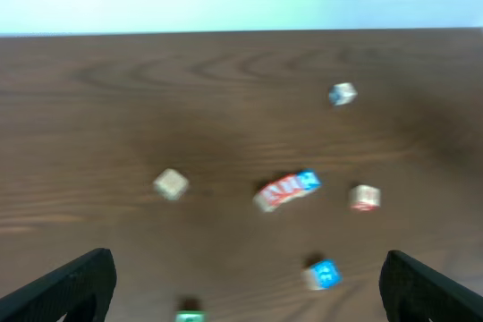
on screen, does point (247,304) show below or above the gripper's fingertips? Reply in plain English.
In the image, point (247,304) is below the gripper's fingertips.

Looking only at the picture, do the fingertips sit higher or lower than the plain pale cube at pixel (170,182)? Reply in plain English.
In the picture, the fingertips appear lower than the plain pale cube at pixel (170,182).

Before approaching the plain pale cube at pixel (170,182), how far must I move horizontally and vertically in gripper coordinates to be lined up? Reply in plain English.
It's 10.6 centimetres left and 13.5 centimetres down in the gripper's frame.

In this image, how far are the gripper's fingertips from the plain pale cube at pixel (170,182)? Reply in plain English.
33.0 centimetres in a straight line.

